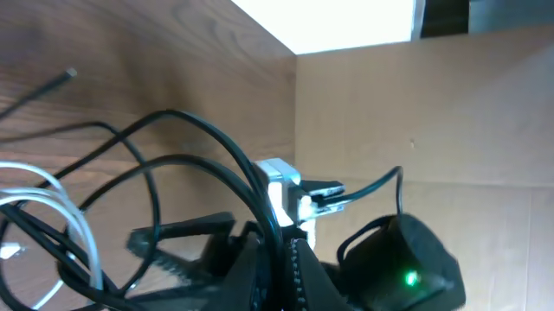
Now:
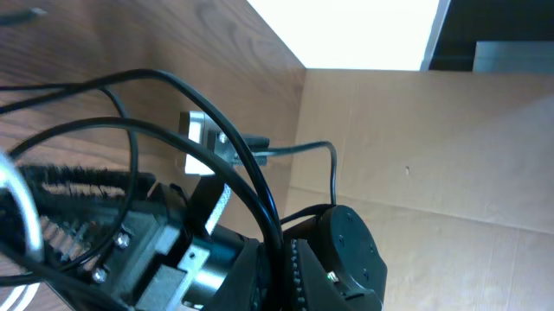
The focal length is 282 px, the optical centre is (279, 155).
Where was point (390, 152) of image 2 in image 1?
[391, 127]
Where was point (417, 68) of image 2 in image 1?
[408, 38]
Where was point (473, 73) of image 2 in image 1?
[468, 35]
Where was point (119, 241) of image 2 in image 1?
moved
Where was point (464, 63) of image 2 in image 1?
[456, 25]
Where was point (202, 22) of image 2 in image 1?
[180, 23]
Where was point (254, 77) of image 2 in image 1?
[243, 71]
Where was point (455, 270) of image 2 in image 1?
[470, 237]
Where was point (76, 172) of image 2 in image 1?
moved
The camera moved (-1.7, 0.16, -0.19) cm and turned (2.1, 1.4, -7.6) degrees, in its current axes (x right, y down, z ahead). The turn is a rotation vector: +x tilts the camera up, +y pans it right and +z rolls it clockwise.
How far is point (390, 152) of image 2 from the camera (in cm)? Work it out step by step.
In image 1: (391, 127)
Lens distortion: small
With the camera's turn undone = (391, 127) rotated by (-2.1, -1.4, 7.6) degrees = (385, 152)
Shift in x = 385 - 390 = -5 px, too small to triangulate
Estimated depth ≈ 85.1 cm
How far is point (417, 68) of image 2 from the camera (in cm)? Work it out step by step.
In image 1: (408, 38)
Lens distortion: small
With the camera's turn undone = (408, 38) rotated by (-2.1, -1.4, 7.6) degrees = (411, 68)
Shift in x = 411 - 417 = -6 px, too small to triangulate
Estimated depth ≈ 83.0 cm
